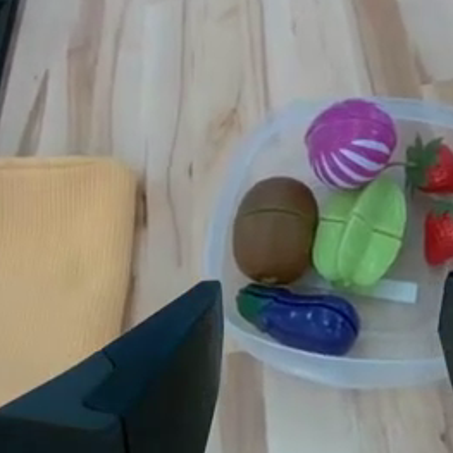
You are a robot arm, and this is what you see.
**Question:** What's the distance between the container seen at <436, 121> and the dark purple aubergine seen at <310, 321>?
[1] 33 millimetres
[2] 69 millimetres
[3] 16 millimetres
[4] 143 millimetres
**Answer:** 4

